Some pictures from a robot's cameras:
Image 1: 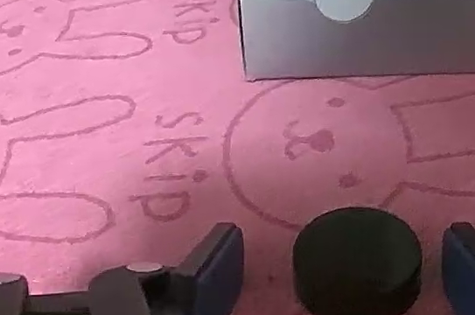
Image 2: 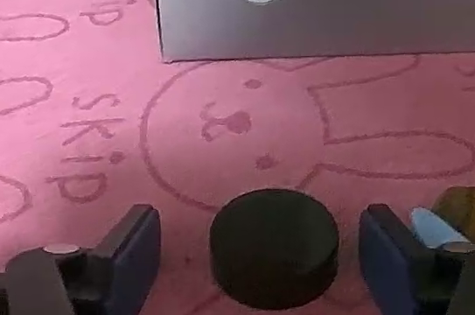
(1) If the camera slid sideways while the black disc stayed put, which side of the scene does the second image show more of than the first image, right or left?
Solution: right
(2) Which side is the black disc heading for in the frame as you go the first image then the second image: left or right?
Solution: left
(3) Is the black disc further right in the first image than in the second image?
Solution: yes
